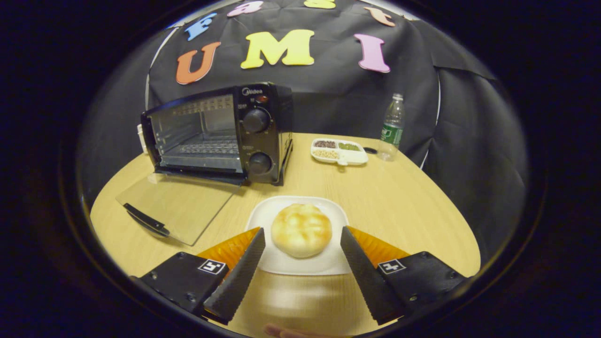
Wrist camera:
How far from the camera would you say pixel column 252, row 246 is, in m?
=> Approximately 0.107 meters.
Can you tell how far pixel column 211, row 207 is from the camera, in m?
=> Depth: 0.226 meters.
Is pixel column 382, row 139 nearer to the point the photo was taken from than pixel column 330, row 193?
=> No.
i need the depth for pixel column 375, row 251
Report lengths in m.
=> 0.091 meters.
